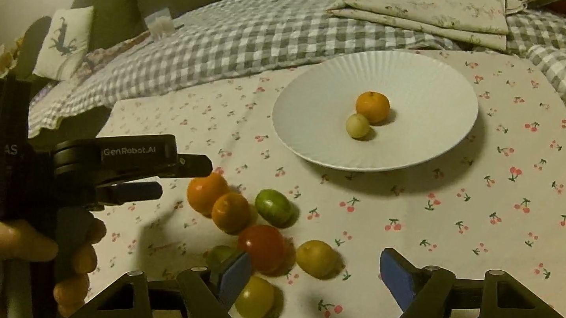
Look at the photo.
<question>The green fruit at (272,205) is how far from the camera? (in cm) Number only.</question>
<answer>24.4</answer>
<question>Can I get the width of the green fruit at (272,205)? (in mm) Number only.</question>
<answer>36</answer>
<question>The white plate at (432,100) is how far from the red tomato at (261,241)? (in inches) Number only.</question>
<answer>9.0</answer>
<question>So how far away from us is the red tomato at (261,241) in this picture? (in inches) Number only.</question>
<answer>8.3</answer>
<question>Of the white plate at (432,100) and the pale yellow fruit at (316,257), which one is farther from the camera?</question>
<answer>white plate</answer>
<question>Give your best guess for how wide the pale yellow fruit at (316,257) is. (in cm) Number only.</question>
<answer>2.9</answer>
